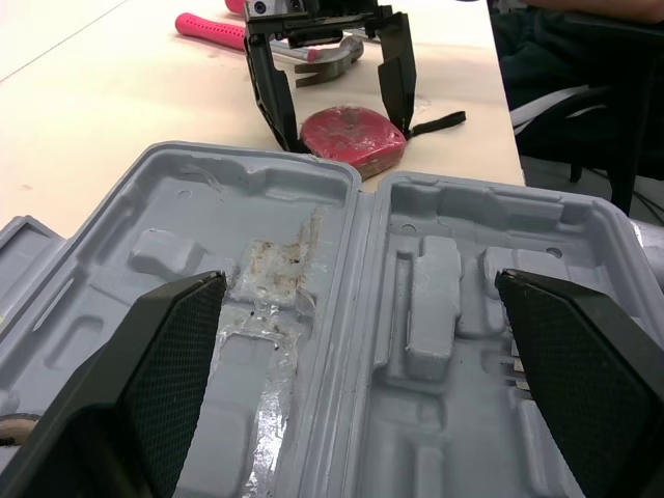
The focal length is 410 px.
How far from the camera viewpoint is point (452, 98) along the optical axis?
31.5 cm

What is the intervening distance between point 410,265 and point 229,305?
7.9 centimetres

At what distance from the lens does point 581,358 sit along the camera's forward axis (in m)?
0.07

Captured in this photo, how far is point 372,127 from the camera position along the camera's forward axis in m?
0.25

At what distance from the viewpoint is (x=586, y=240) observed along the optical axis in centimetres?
19.6

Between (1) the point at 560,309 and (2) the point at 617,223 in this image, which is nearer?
(1) the point at 560,309

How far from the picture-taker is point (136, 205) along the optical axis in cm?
20.4

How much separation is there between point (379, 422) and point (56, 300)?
0.13 meters

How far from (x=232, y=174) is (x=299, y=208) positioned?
41mm

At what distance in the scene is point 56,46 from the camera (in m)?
0.37

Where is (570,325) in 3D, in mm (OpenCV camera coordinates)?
(42, 13, 72)

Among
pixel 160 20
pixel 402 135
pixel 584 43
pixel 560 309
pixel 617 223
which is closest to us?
pixel 560 309

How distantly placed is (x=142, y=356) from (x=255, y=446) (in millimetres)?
88

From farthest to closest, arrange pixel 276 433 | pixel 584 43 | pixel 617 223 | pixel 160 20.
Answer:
pixel 584 43 > pixel 160 20 > pixel 617 223 > pixel 276 433

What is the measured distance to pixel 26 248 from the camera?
0.541 feet

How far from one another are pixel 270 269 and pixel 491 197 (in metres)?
0.11

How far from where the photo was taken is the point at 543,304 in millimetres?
82

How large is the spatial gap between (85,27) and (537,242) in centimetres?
45.6

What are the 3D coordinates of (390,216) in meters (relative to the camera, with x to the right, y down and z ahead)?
(0.028, -0.016, 0.192)

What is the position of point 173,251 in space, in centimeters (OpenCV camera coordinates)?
(-6.6, 0.0, 17.4)

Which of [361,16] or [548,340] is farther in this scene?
[361,16]

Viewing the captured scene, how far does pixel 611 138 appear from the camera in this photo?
2.534ft

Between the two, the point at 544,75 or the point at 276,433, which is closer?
the point at 276,433
